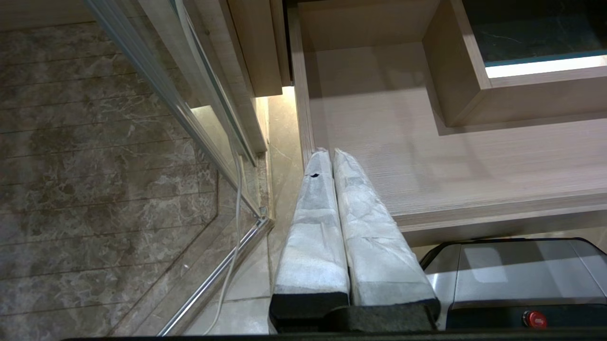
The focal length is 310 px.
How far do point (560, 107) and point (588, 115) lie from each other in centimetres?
7.9

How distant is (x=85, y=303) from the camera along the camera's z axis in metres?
0.656

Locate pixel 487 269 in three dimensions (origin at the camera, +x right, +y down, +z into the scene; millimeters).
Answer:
(292, 147, 474)

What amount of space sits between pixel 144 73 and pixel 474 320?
531 millimetres

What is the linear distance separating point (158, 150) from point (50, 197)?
0.272m

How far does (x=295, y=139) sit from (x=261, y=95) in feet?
0.707

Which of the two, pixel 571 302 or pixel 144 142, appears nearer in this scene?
pixel 571 302

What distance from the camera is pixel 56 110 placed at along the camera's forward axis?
836 millimetres

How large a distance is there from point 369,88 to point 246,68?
22.6cm

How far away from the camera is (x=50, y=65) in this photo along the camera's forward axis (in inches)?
34.99

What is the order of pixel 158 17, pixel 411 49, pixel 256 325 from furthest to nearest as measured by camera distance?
pixel 256 325
pixel 411 49
pixel 158 17

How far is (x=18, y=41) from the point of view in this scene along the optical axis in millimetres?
924

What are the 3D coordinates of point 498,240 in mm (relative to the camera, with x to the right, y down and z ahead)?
(317, 105, 486)

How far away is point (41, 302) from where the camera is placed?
0.665 metres

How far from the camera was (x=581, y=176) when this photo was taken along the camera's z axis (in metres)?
0.501

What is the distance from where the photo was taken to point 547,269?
0.469 m

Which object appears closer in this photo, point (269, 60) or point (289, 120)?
point (269, 60)

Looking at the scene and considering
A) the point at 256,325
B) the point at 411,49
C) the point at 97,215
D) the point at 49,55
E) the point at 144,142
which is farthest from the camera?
the point at 49,55

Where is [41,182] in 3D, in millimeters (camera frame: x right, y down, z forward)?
(-646, 16, 761)

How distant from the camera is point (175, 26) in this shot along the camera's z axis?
271mm

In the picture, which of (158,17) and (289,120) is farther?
(289,120)

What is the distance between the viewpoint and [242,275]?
68.8cm

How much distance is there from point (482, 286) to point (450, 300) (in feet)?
0.176
